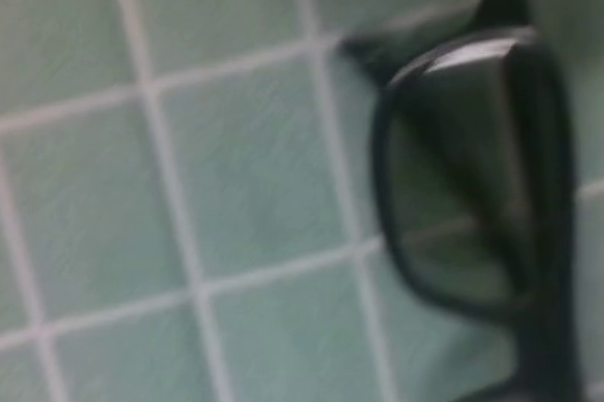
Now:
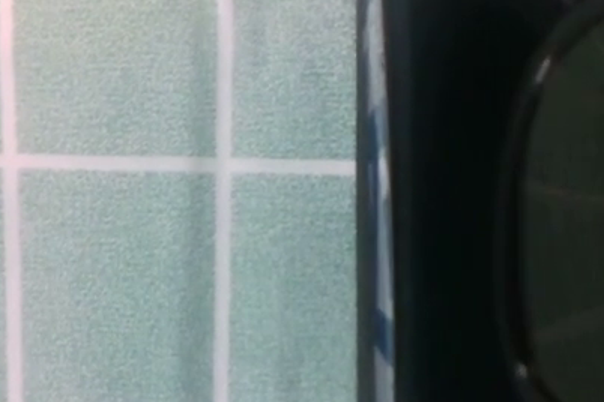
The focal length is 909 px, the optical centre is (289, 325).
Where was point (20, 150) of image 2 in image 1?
out of view
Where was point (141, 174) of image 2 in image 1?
out of view
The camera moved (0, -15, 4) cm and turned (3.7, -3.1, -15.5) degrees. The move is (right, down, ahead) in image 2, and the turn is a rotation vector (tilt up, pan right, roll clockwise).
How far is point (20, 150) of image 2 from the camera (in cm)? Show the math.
Match in image 1: out of view, so can't triangulate
Depth by eye: about 17.2 cm
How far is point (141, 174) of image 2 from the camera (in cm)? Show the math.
Match in image 1: out of view, so can't triangulate
Depth by eye: about 17.2 cm
